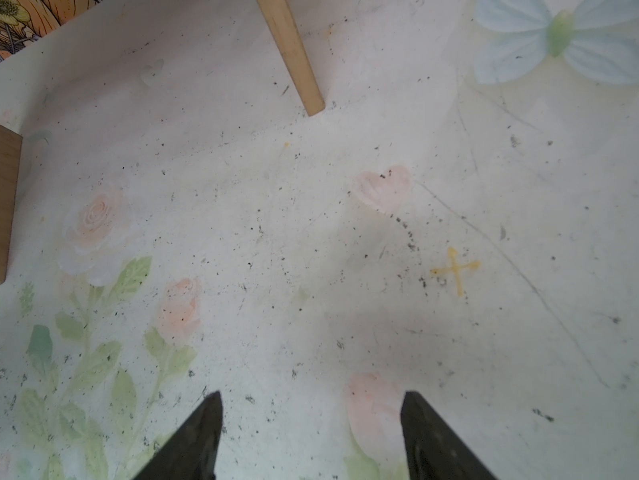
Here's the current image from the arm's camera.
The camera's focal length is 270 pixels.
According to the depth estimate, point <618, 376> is 0.124 m from the camera.
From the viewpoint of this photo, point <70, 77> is 0.359 m away.
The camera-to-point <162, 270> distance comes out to 0.222 m.
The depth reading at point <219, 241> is 0.212 m.
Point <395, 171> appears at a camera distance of 0.184 m.
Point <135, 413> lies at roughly 0.192 m from the camera.
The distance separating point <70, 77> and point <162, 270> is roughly 0.330 m.
